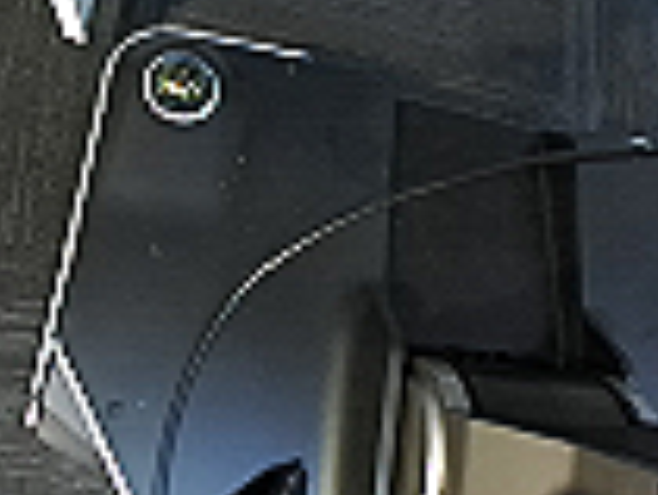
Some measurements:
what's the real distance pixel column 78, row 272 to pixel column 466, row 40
~65.5 centimetres.
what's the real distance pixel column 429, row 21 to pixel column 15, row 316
~64.9 centimetres.
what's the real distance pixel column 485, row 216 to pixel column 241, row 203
~23.6 centimetres.
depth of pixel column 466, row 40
~81.8 centimetres.
